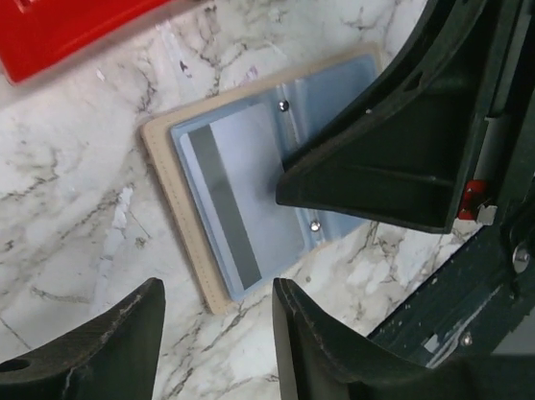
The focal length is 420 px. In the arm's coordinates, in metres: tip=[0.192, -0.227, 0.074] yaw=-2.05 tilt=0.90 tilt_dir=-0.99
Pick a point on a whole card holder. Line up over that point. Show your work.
Whole card holder: at (220, 143)
Where the gripper would land: (157, 261)
Offset right in the picture ≈ 0.029 m
Offset up in the picture ≈ 0.057 m
Picture right, in the arm's axes = (cos(yaw), sin(yaw)) = (cos(-2.05), sin(-2.05)) = (-0.461, -0.887)
Picture up, in the arm's axes = (-sin(yaw), cos(yaw)) = (0.887, -0.461)
Move = offset right · picture right + offset up · picture up = 0.029 · (-0.461, -0.887) + 0.057 · (0.887, -0.461) = (0.037, -0.052) m
New position = tip + move = (0.192, -0.227) + (0.037, -0.052) = (0.229, -0.279) m
Length of the move = √(0.037² + (-0.052)²) = 0.064 m
Lined up before moving (within 0.02 m)? 0.064 ≥ 0.02, so no
